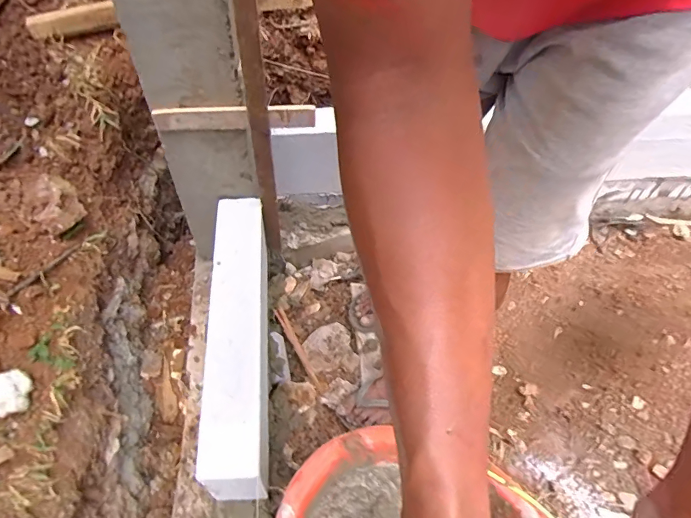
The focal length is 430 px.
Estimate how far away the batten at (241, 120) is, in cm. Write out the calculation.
Opposite edges: (153, 120), (315, 116)
Actual size ~ 30.2 cm
Size in pixels = sqrt((315 - 153)**2 + (120 - 116)**2) = 162 px
Depth = focal length * actual size / size in pixels = 430 * 30.2 / 162 = 80.2 cm
